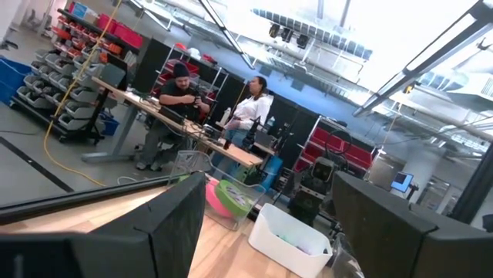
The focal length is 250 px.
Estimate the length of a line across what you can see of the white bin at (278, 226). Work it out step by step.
Actual size: about 18.6 cm
Edges: (255, 223), (326, 263)
Size in the image = sqrt((326 - 255)^2 + (263 - 223)^2) = 81 px
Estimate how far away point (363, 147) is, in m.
4.590
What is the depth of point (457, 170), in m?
4.112
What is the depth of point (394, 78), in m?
3.856
